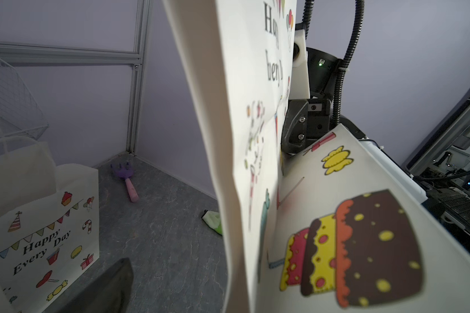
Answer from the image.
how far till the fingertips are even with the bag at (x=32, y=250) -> Along the tool axis, the bag at (x=32, y=250) sits beyond the tool tip by 152 millimeters.
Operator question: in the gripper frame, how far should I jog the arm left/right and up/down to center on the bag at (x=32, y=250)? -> The sideways and vertical offset from the gripper's axis to the bag at (x=32, y=250) is 310 millimeters to the left and 175 millimeters down.
